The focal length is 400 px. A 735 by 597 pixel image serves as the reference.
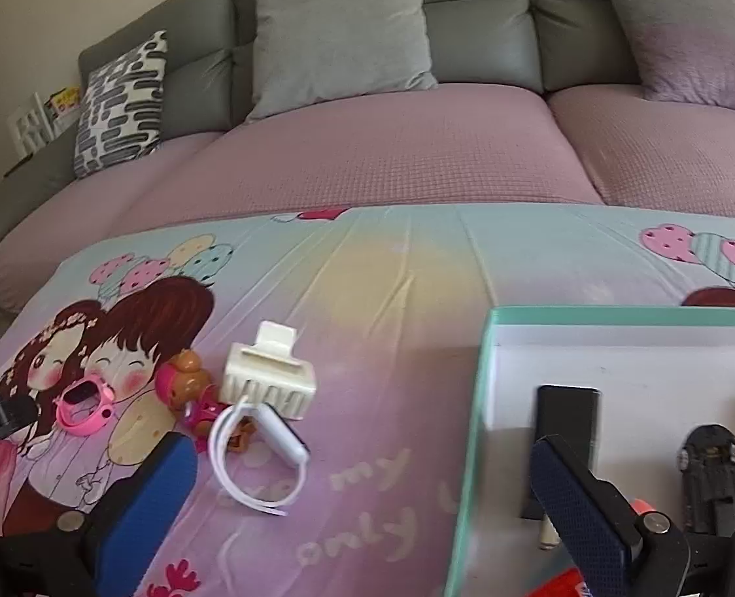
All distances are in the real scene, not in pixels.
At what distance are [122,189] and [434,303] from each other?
2.680ft

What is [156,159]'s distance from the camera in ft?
2.856

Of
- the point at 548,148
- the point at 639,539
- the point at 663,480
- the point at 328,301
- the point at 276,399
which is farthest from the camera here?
the point at 548,148

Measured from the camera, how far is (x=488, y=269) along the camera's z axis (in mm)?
284

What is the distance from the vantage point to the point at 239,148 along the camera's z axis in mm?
667

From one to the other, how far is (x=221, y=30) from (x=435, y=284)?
110.9cm

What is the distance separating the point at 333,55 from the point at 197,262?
22.11 inches

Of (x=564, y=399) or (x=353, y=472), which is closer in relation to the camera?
(x=564, y=399)

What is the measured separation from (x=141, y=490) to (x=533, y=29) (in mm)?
1019

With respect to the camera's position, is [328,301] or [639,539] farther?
[328,301]

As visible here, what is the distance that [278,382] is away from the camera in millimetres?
209

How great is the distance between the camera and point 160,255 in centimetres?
41.5

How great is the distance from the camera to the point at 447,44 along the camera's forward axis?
735 millimetres

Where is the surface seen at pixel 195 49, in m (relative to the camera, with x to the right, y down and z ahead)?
(-0.493, -0.733, 0.931)

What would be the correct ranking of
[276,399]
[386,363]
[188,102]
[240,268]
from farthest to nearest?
[188,102] > [240,268] > [386,363] > [276,399]

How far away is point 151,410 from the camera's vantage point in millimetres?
254

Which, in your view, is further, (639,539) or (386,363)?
(386,363)

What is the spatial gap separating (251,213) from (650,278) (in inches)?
16.79

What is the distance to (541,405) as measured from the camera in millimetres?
153

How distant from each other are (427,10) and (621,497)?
3.223 ft

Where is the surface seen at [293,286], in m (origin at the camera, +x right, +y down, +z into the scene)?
(-0.059, -0.009, 0.316)

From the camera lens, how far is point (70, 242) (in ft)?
2.201

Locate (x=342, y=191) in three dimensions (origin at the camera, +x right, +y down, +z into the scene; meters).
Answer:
(-0.029, -0.123, 0.454)
